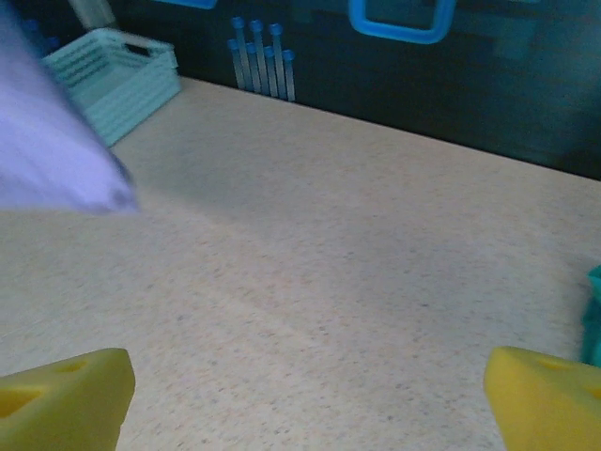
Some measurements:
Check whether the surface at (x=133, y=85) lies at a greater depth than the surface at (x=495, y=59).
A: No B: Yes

B

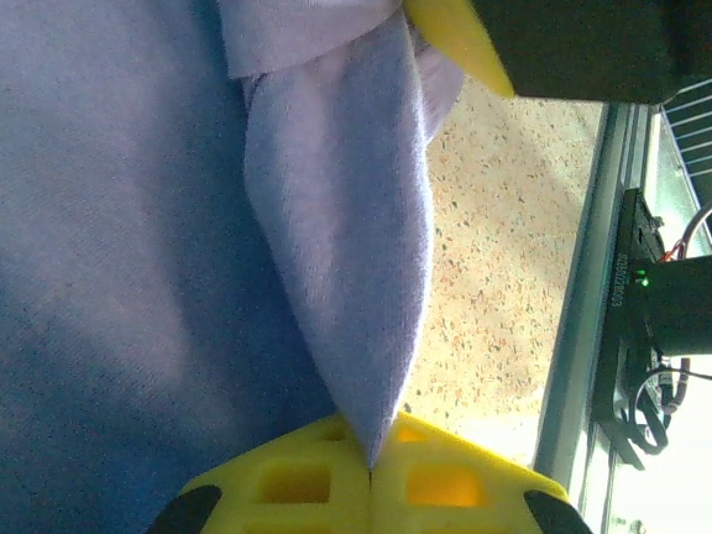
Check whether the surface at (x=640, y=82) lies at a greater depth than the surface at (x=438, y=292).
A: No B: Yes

A

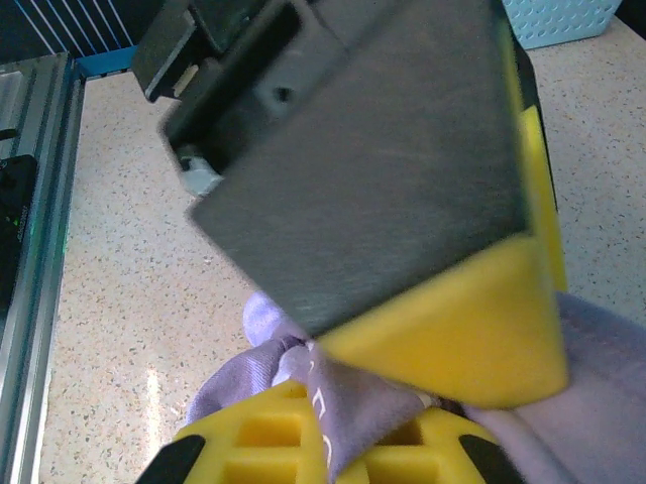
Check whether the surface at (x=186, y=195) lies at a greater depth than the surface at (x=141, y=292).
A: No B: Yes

B

